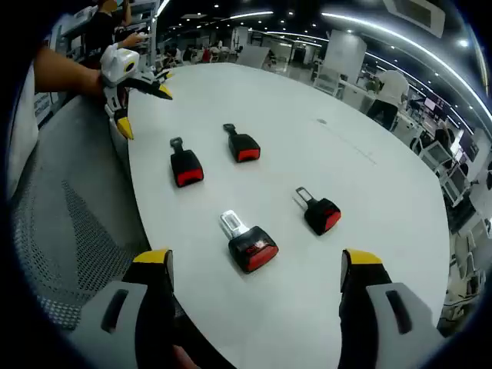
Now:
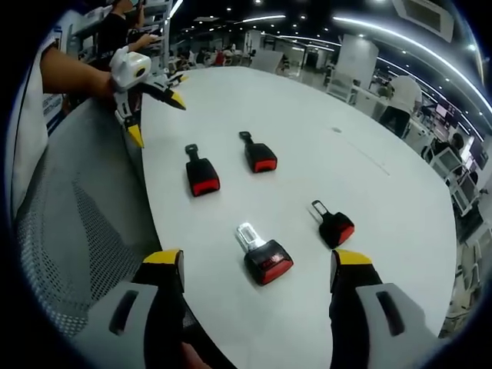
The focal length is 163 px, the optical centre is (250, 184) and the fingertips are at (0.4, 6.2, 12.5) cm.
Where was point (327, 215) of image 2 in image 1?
[312, 201]
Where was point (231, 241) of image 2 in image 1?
[215, 229]
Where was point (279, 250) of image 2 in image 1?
[263, 236]
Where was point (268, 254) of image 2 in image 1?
[252, 240]
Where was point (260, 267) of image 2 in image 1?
[244, 253]
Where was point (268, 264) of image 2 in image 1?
[252, 250]
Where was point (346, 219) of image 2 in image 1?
[331, 205]
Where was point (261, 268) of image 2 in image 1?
[246, 255]
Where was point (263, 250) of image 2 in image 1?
[246, 236]
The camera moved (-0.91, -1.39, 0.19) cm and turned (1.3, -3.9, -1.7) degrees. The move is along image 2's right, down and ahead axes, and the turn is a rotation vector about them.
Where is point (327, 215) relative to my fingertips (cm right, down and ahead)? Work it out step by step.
In image 1: (312, 201)
Lens distortion: small
Without the rotation = (312, 201) rotated by (-1.3, 3.9, 1.7) degrees = (325, 207)
Parallax in y = 207 - 215 = -8 px, too small to triangulate
Depth ~ 25.2 cm
Right of the camera ~ 13.1 cm
Down from the camera ~ 5.3 cm
Offset = (right, down, depth) - fingertips = (13.1, 5.3, 25.2) - (0.4, 6.2, 12.5) = (12.7, -0.9, 12.7) cm
Between the fingers? no
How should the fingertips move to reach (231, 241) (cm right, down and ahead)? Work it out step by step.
In image 1: (215, 229)
Lens distortion: small
Without the rotation = (215, 229) rotated by (-1.3, 3.9, 1.7) degrees = (225, 232)
Parallax in y = 232 - 241 = -9 px, too small to triangulate
Depth ~ 22.7 cm
Right of the camera ~ -2.9 cm
Down from the camera ~ 8.2 cm
Offset = (right, down, depth) - fingertips = (-2.9, 8.2, 22.7) - (0.4, 6.2, 12.5) = (-3.3, 2.0, 10.2) cm
Between the fingers? no
